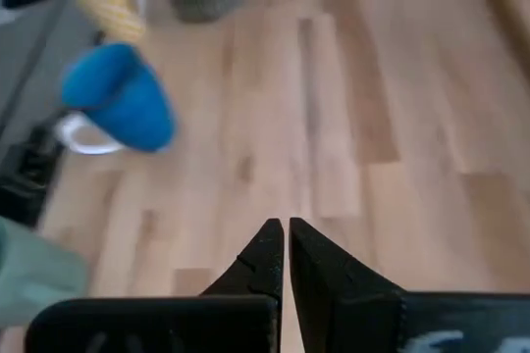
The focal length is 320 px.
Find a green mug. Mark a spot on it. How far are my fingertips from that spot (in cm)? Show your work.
Where the fingertips would meet: pixel (287, 232), depth ~ 10.9 cm
Green mug: pixel (7, 274), depth ~ 23.6 cm
Ahead = object depth - fingertip depth = 23.6 - 10.9 = 12.7 cm
Right of the fingertips ~ -19.7 cm
Down from the fingertips ~ 5.3 cm
Distance = sqrt(ahead**2 + right**2 + down**2) = sqrt(12.7**2 + (-19.7)**2 + 5.3**2) = 24.0 cm
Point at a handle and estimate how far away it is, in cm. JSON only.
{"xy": [75, 122], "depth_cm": 31.4}
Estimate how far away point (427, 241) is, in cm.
26.1
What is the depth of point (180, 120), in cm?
39.3
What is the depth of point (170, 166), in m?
0.364
